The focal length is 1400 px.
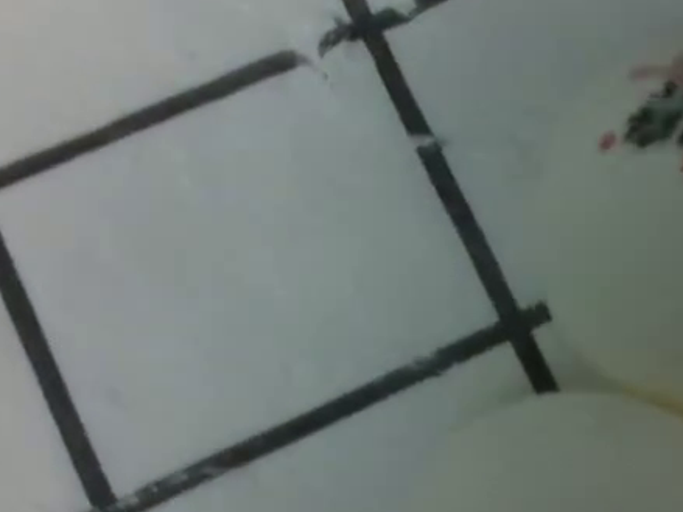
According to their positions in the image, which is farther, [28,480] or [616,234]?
[28,480]

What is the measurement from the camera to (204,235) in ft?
0.518

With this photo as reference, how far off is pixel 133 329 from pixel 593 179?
5.8cm

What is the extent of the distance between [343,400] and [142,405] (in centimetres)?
2.1

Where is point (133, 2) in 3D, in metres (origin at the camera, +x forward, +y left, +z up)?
(0.167, 0.023, 0.028)

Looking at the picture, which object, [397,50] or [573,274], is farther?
[397,50]

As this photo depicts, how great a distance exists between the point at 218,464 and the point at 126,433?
10 mm

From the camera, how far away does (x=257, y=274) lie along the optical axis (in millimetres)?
156

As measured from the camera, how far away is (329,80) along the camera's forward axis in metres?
0.162

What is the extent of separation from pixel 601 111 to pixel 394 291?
0.129 ft

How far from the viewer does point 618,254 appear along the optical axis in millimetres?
119

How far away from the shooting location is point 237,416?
0.497 feet

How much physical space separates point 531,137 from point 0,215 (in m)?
0.058

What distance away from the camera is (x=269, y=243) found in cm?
15.7

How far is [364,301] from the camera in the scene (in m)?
0.154

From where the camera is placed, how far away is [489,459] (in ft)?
0.396

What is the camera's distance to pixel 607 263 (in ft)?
0.395

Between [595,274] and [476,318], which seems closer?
[595,274]

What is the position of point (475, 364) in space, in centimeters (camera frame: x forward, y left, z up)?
(15.1, -1.4, -1.2)

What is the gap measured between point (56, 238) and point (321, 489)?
40mm

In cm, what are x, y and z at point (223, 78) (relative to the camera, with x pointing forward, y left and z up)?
(16.4, 1.3, 2.0)
